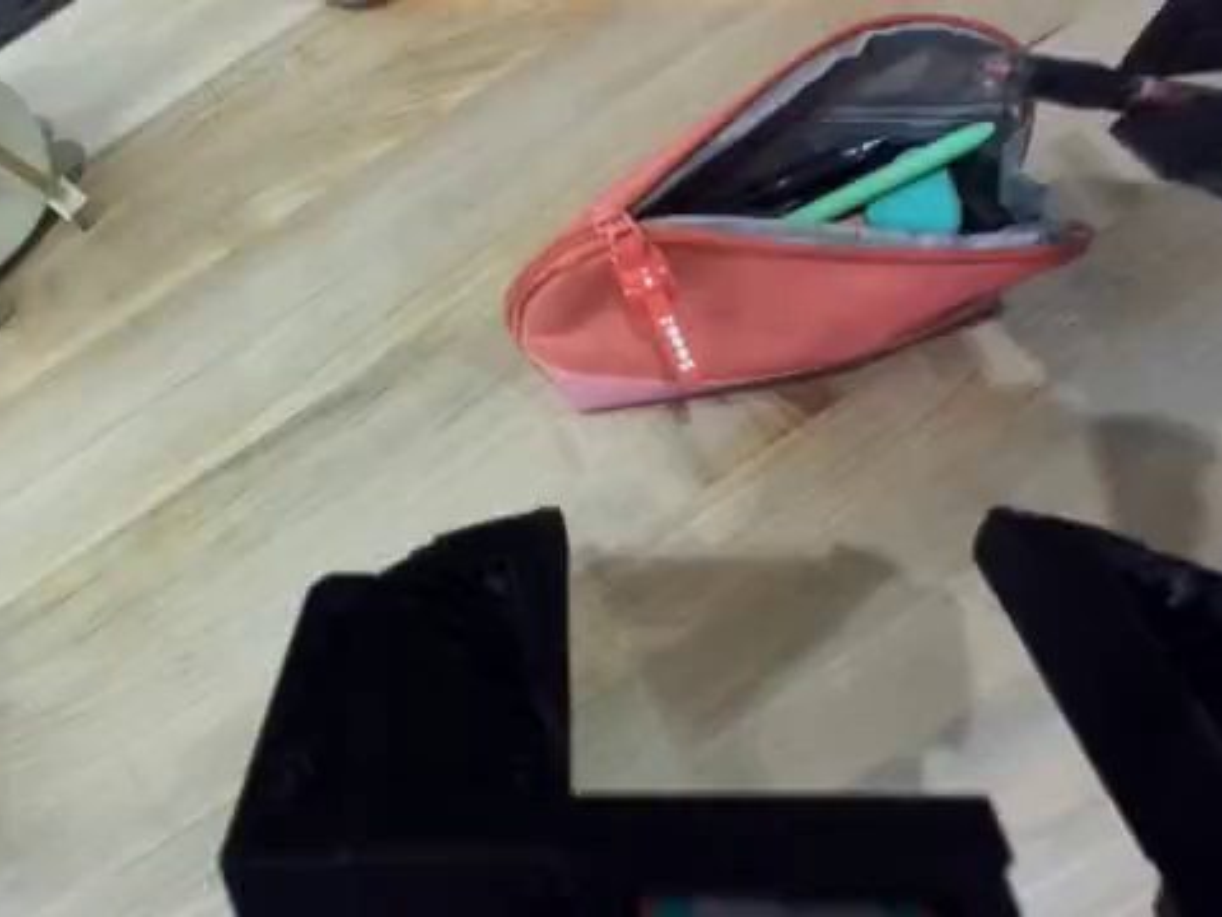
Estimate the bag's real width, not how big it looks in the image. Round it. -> 11 centimeters
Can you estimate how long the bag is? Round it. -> 23 centimeters
